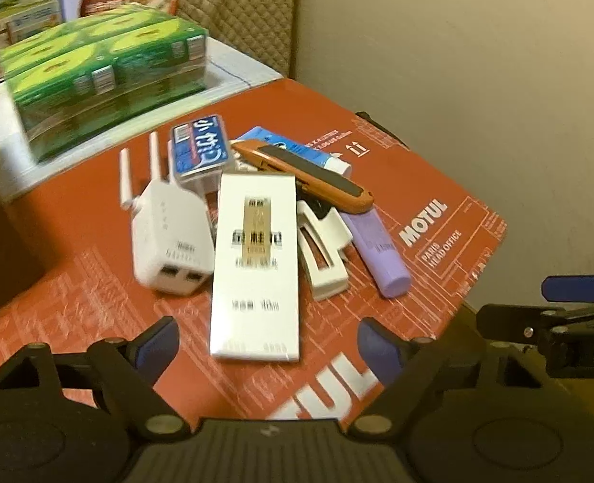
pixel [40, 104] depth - 29.6 cm
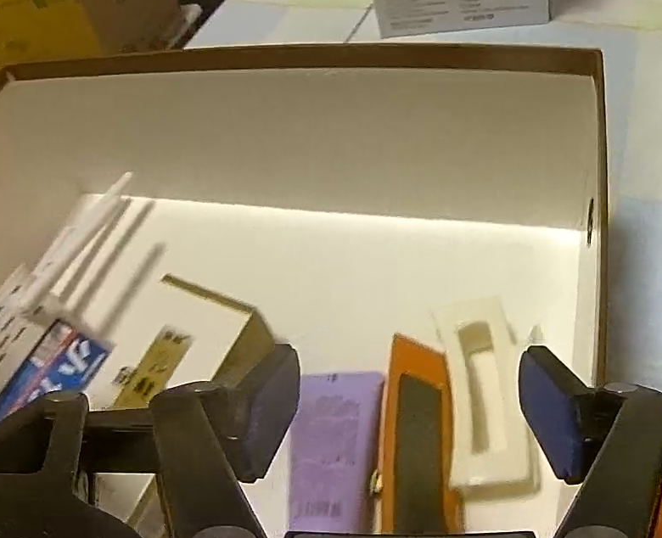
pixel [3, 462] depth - 7.6 cm
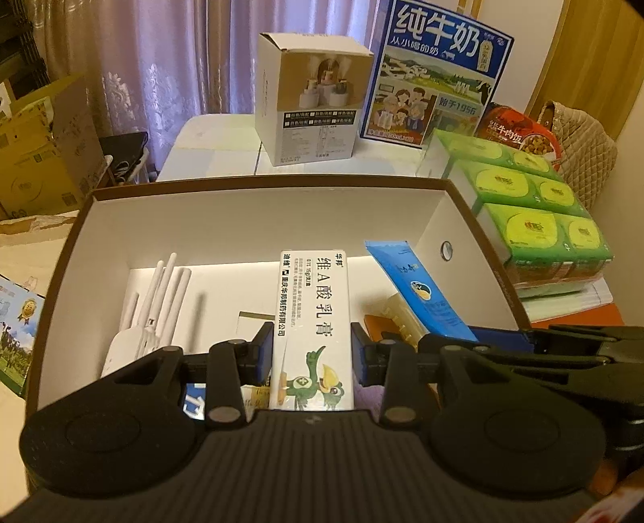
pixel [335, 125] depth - 41.4 cm
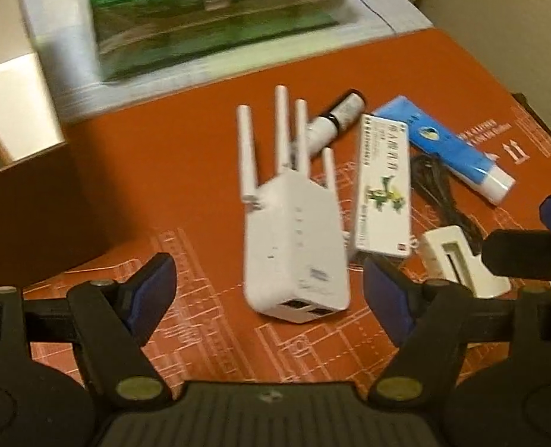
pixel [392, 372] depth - 6.9 cm
